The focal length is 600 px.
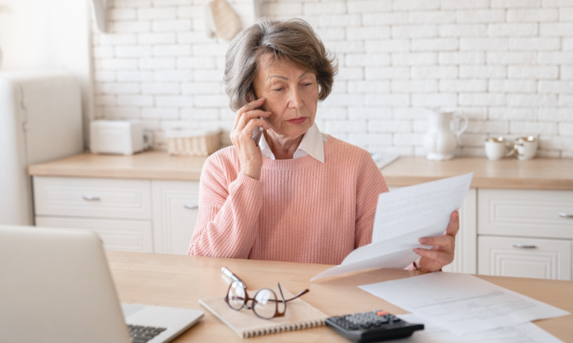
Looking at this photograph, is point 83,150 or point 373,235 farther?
point 83,150

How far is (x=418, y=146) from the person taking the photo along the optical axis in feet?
10.4

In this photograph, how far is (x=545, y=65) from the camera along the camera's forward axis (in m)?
2.95

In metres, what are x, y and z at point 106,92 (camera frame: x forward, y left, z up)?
(3.61, 1.08, 0.47)

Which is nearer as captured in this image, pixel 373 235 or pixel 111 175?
pixel 373 235

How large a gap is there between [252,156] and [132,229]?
150 cm

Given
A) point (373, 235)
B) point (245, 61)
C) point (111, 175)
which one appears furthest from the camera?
point (111, 175)

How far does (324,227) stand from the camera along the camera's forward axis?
1.80m

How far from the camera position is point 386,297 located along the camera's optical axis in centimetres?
128

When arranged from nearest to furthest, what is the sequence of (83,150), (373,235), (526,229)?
1. (373,235)
2. (526,229)
3. (83,150)

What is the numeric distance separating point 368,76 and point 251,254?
168cm

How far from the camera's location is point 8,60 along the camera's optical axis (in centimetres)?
365

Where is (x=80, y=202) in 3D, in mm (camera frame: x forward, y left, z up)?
(3107, 1058, -159)

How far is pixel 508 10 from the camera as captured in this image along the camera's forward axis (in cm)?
296

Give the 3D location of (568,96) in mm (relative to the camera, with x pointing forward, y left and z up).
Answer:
(2953, -1382, 367)

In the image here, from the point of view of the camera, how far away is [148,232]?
9.97 ft

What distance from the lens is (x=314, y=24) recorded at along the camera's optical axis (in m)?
3.23

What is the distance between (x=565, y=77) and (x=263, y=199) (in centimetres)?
189

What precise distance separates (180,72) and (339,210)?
1957 mm

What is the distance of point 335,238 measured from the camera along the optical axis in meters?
1.80

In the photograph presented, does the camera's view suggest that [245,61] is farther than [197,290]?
Yes

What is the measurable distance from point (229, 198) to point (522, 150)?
182cm

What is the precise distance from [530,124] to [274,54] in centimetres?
178
